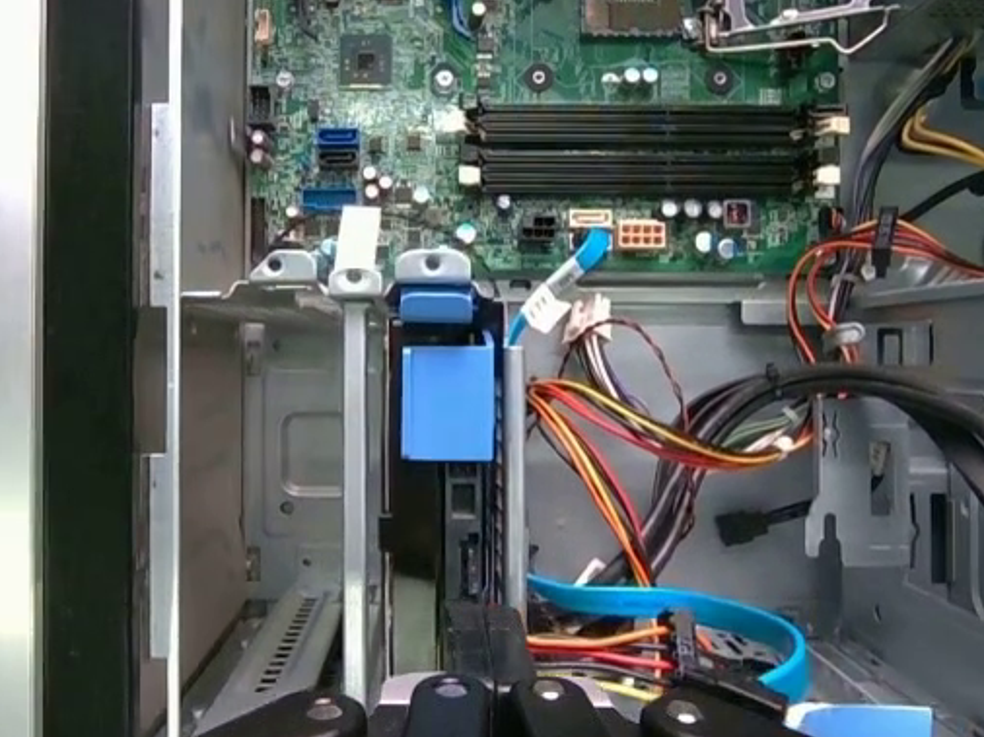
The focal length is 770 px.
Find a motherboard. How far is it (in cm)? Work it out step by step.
Location: (485, 67)
Edge pixels: (251, 71), (837, 71)
Size in the image = 837 - 251 = 586 px
Actual size ≈ 24.4 cm
Distance = focal length * actual size / size in the image = 770 * 24.4 / 586 = 32.1 cm
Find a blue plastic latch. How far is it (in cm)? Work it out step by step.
Location: (446, 382)
Edge pixels: (448, 347), (448, 461)
Size in the image = 461 - 347 = 114 px
Actual size ≈ 2.6 cm
Distance = focal length * actual size / size in the image = 770 * 2.6 / 114 = 17.6 cm
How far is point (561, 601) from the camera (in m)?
0.223
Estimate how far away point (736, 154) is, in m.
0.312
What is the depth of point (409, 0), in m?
0.320
